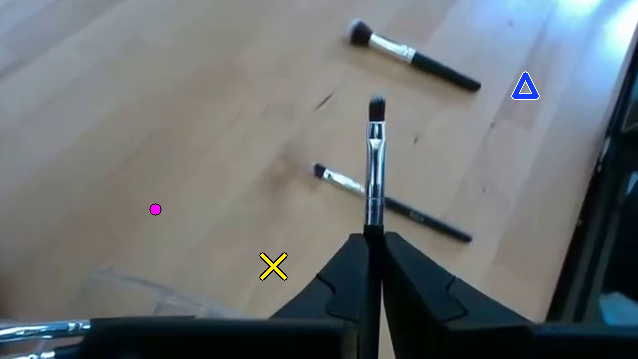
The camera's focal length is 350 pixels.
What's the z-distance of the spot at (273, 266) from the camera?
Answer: 0.235 metres
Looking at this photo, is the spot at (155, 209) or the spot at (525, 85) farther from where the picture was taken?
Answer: The spot at (525, 85)
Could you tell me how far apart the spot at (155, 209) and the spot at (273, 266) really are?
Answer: 0.093 metres
